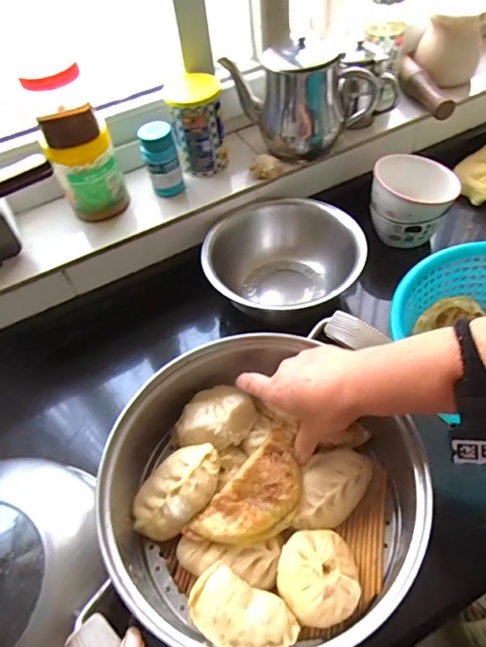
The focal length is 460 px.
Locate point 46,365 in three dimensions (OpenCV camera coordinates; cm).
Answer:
(-33.5, 7.2, 78.0)

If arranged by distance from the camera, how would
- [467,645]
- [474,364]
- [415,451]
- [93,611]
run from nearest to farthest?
[474,364], [93,611], [415,451], [467,645]

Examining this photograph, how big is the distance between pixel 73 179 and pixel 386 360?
1.452 feet

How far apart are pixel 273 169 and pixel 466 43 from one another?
1.250ft

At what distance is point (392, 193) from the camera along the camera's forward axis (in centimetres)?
63.6

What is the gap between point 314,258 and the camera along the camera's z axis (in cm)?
69.1

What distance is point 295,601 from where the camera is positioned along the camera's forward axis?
0.407 metres

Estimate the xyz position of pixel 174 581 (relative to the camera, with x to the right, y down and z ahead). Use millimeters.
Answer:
(-69, 261, 462)

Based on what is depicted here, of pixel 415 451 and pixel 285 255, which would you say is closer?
pixel 415 451

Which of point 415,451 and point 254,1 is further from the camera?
point 254,1

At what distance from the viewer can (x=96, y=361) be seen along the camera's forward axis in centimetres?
83.1

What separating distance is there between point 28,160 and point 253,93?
322 mm

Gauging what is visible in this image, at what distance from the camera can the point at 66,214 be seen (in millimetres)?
683

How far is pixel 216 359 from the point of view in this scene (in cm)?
51.3

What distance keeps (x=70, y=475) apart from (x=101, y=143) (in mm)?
396

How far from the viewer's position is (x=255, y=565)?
0.439 metres

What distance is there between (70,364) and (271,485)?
0.485 meters

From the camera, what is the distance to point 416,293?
58.4cm

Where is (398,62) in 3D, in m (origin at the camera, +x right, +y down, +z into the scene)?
(0.241, -0.403, 0.708)

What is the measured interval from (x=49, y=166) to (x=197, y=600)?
20.10 inches

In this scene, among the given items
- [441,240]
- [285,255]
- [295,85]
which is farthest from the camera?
[441,240]

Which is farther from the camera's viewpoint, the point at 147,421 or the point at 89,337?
the point at 89,337

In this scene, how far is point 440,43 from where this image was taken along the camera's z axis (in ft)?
2.347
